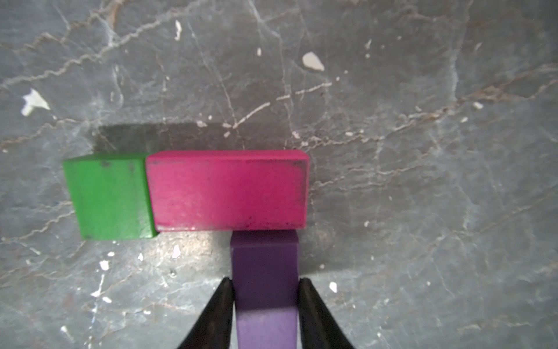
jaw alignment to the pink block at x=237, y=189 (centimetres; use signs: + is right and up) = (-1, +5)
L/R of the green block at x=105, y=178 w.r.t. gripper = left
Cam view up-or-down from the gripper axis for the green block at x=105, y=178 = up
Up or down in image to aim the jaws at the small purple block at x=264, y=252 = up
